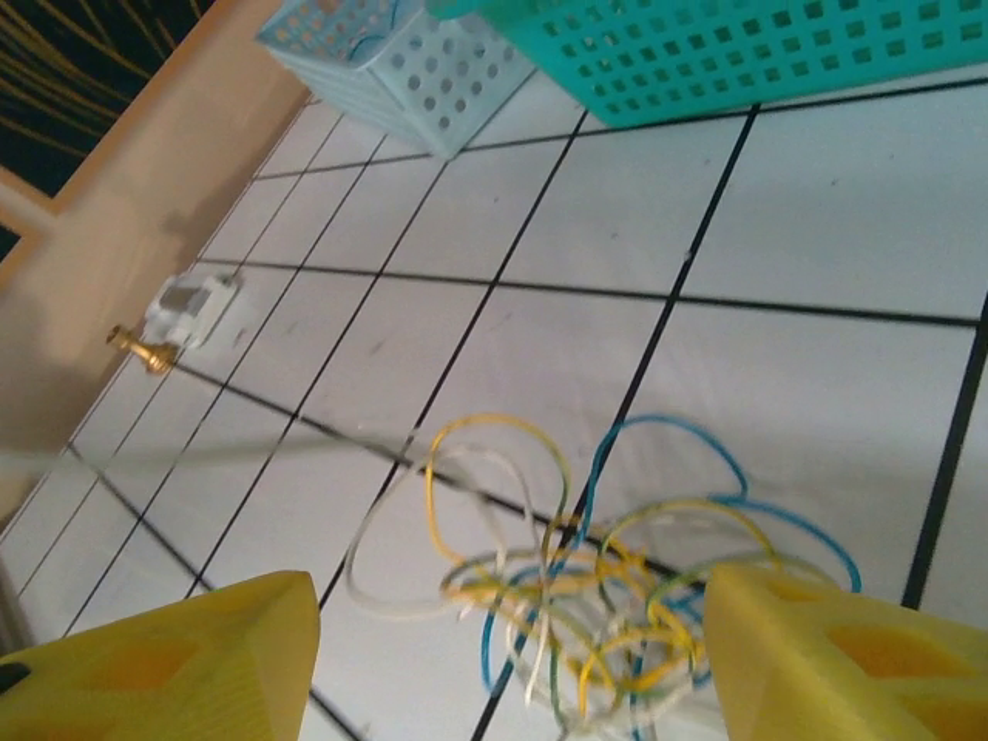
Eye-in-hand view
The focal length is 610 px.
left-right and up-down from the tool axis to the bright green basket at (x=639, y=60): right 6 centimetres / up 8 centimetres
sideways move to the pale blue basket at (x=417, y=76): left 5 centimetres
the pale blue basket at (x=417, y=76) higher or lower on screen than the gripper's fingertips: higher
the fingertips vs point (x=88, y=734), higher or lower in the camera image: higher
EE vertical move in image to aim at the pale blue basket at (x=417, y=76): up
